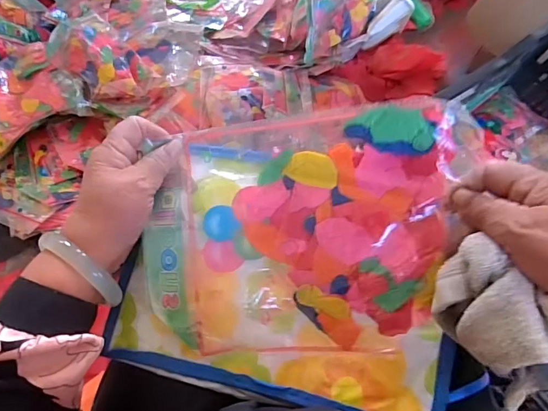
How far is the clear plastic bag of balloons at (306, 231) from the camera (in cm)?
32.1
